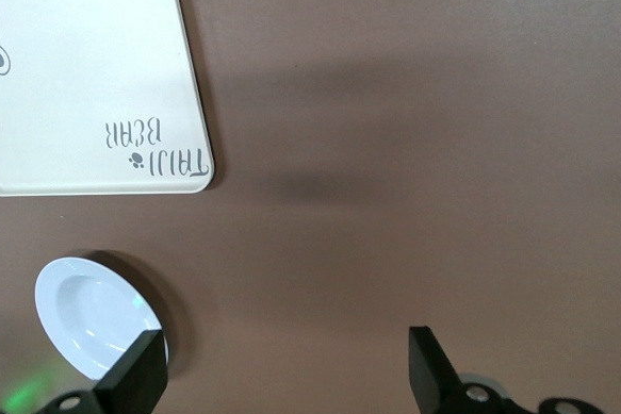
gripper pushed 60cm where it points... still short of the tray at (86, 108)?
No
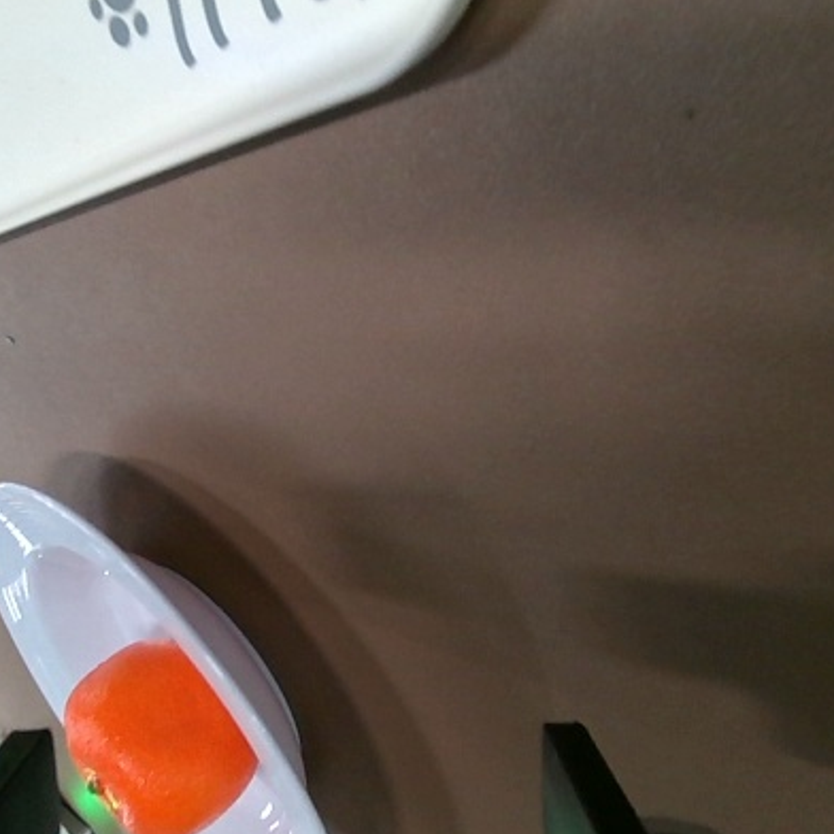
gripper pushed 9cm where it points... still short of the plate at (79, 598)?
Yes
